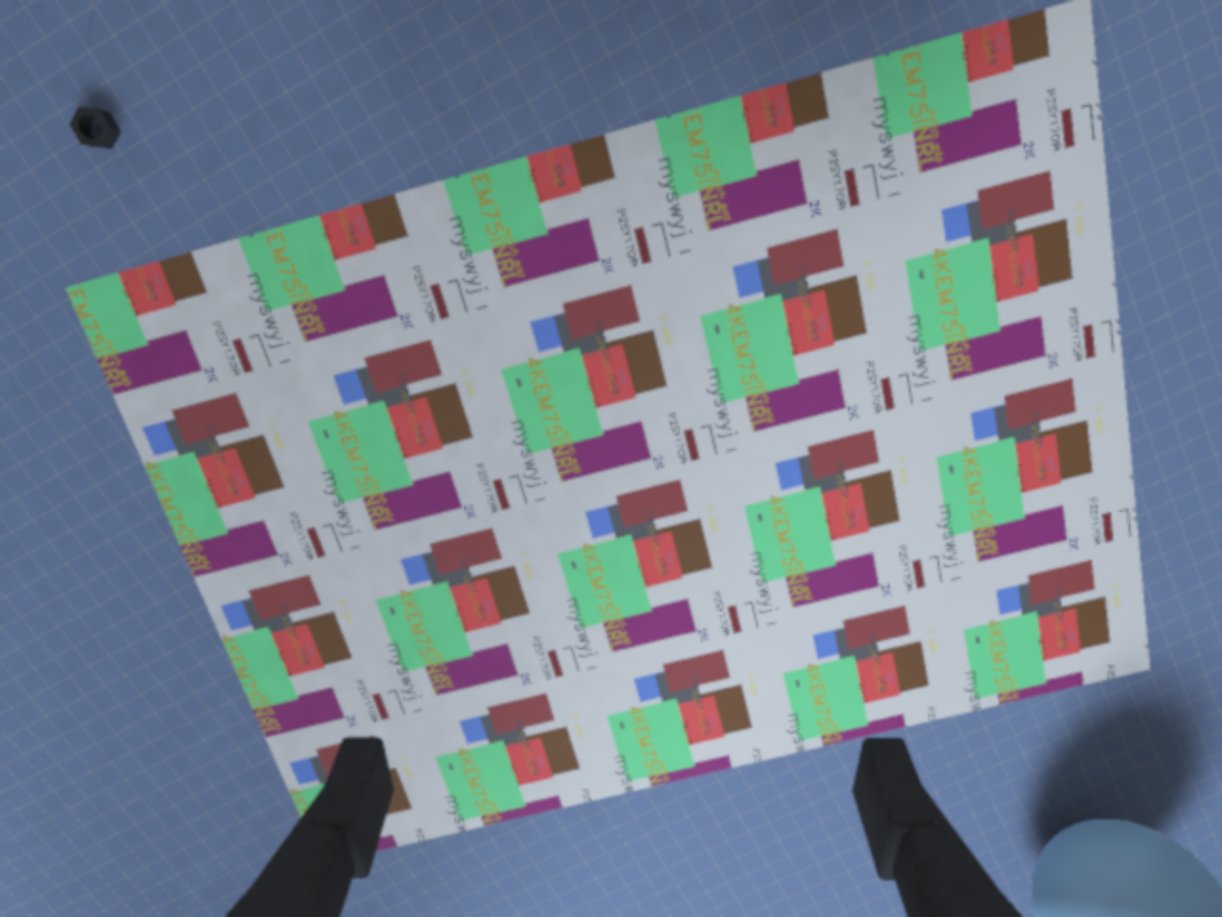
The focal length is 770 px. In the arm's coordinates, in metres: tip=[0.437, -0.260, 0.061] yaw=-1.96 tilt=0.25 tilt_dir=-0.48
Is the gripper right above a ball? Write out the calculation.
Ball: at (1121, 875)
Where the gripper would land: (612, 541)
Error right in the picture ≈ 0.157 m
Error up in the picture ≈ -0.096 m
Picture right, in the arm's axes = (cos(yaw), sin(yaw)) = (cos(-1.96), sin(-1.96)) = (-0.379, -0.925)
Picture up, in the arm's axes = (-sin(yaw), cos(yaw)) = (0.925, -0.379)
Move = error right · picture right + error up · picture up = 0.157 · (-0.379, -0.925) + (-0.096) · (0.925, -0.379) = (-0.148, -0.109) m
New position = tip + move = (0.437, -0.260) + (-0.148, -0.109) = (0.289, -0.369) m
Length of the move = √((-0.148)² + (-0.109)²) = 0.184 m
Lined up (within 0.02 m)? 0.184 ≥ 0.02, so no
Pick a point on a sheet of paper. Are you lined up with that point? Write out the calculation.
Sheet of paper: at (663, 436)
Where the gripper would land: (612, 541)
Error right in the picture ≈ 0.016 m
Error up in the picture ≈ 0.035 m
Picture right, in the arm's axes = (cos(yaw), sin(yaw)) = (cos(-1.96), sin(-1.96)) = (-0.379, -0.925)
Picture up, in the arm's axes = (-sin(yaw), cos(yaw)) = (0.925, -0.379)
Move = error right · picture right + error up · picture up = 0.016 · (-0.379, -0.925) + 0.035 · (0.925, -0.379) = (0.026, -0.028) m
New position = tip + move = (0.437, -0.260) + (0.026, -0.028) = (0.463, -0.288) m
Length of the move = √(0.026² + (-0.028)²) = 0.038 m
Lined up (within 0.02 m)? 0.038 ≥ 0.02, so no
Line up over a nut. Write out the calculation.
Nut: at (83, 127)
Where the gripper would land: (612, 541)
Error right in the picture ≈ -0.143 m
Error up in the picture ≈ 0.123 m
Picture right, in the arm's axes = (cos(yaw), sin(yaw)) = (cos(-1.96), sin(-1.96)) = (-0.379, -0.925)
Picture up, in the arm's axes = (-sin(yaw), cos(yaw)) = (0.925, -0.379)
Move = error right · picture right + error up · picture up = -0.143 · (-0.379, -0.925) + 0.123 · (0.925, -0.379) = (0.168, 0.086) m
New position = tip + move = (0.437, -0.260) + (0.168, 0.086) = (0.605, -0.174) m
Length of the move = √(0.168² + 0.086²) = 0.189 m
Lined up before moving (within 0.02 m)? 0.189 ≥ 0.02, so no
